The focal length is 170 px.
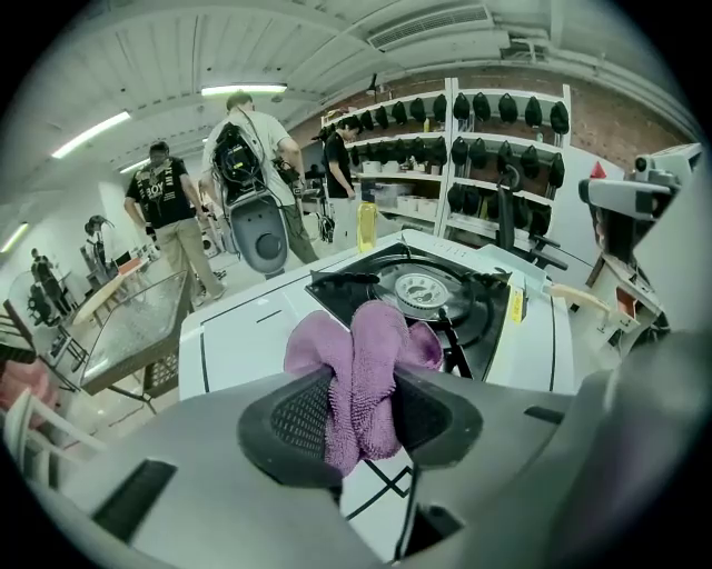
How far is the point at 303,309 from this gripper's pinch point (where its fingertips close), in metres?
0.23

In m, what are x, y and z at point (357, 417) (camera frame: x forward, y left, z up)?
(0.075, -0.001, -0.073)

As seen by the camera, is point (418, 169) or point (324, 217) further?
point (324, 217)

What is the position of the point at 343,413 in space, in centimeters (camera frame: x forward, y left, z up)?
(7.7, 0.7, -7.2)

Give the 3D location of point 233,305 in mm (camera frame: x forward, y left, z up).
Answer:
(317, 267, -52)

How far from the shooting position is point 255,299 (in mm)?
334

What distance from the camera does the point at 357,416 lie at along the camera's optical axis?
7.5 centimetres

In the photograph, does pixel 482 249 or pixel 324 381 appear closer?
pixel 324 381

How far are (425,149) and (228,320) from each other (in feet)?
6.59

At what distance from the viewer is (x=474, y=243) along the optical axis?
1.89m

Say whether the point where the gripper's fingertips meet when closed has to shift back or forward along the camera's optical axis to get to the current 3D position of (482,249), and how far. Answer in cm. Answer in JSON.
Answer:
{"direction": "forward", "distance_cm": 32.0}

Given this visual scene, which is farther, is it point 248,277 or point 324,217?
point 324,217

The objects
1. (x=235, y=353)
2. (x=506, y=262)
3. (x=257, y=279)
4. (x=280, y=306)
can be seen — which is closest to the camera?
(x=235, y=353)

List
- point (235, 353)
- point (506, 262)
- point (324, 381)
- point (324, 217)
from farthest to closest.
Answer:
point (324, 217) > point (506, 262) > point (235, 353) > point (324, 381)

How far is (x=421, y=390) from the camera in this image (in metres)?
0.07

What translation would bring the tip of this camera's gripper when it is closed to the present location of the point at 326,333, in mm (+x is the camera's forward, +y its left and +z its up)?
(0, 27, 18)

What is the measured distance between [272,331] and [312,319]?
0.615 feet

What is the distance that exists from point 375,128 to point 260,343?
2.57 meters

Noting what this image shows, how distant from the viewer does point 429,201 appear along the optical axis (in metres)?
1.67

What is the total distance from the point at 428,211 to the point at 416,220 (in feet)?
0.76

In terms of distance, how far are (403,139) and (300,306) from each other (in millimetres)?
2059

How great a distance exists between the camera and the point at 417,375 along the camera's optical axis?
0.267 feet

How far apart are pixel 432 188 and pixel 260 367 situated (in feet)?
8.36

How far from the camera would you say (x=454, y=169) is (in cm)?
129.1

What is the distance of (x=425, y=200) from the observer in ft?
5.65

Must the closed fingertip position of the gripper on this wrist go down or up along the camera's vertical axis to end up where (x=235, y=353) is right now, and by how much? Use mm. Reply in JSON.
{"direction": "down", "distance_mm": 63}

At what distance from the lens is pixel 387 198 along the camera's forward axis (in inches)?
78.01
